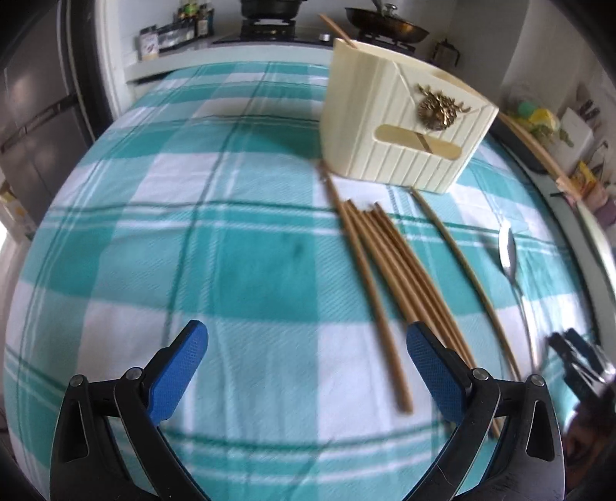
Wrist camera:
> Along the viewing direction, how far away is the cream ribbed utensil holder located at (400, 123)?
Approximately 168mm.
> what depth is the single chopstick located at (471, 273) at
Approximately 181mm.
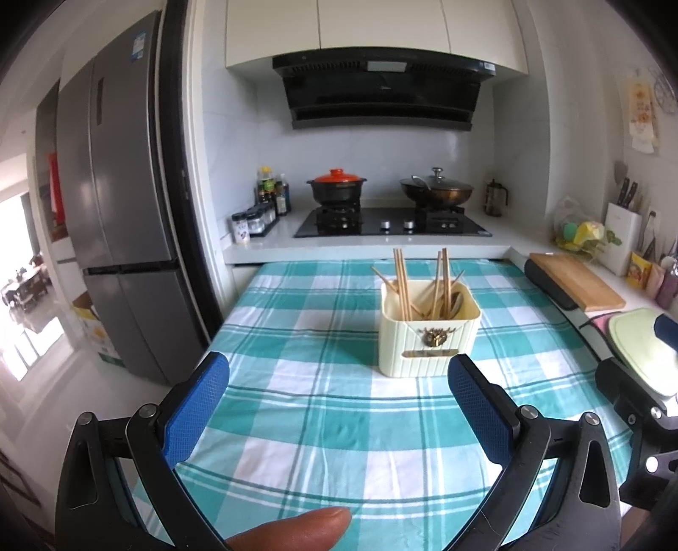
> Along the viewing direction, how far away is the holder located at (428, 335)?
Approximately 372mm.
> what depth is the checked cloth located at (322, 424) at
Approximately 353mm.
